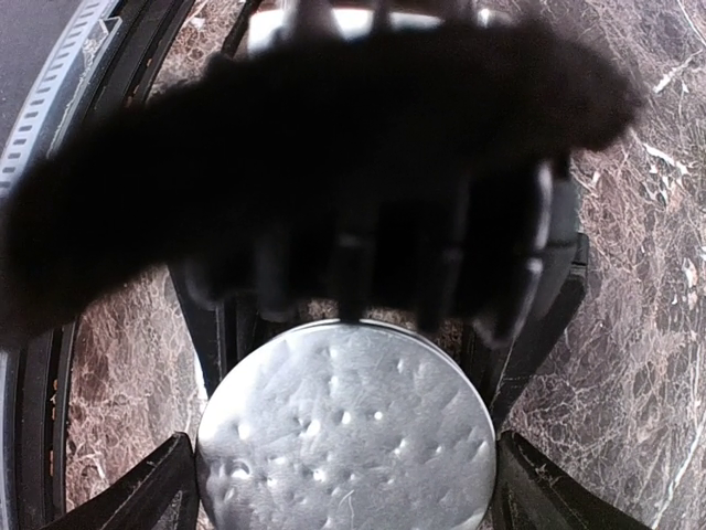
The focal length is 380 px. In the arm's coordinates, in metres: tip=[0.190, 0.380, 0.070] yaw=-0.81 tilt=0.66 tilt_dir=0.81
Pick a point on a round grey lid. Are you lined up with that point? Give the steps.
Round grey lid: pixel (346, 425)
Where the gripper would land if it went straight down: (344, 457)
Gap right in the image ≈ 0.002 m
Gap up in the image ≈ 0.011 m
Image right, in the arm's axes = (cos(yaw), sin(yaw)) = (cos(-0.81), sin(-0.81)) = (0.689, -0.724)
Image up, in the arm's axes = (-sin(yaw), cos(yaw)) = (0.724, 0.689)
Move = gap right * image right + gap up * image up = 0.002 * (0.689, -0.724) + 0.011 * (0.724, 0.689) = (0.009, 0.006) m
Target = tip + move = (0.190, 0.380) + (0.009, 0.006) = (0.199, 0.386) m
Length of the move = sqrt(0.009^2 + 0.006^2) = 0.011 m
Lined up (within 0.02 m)? 0.011 < 0.02, so yes
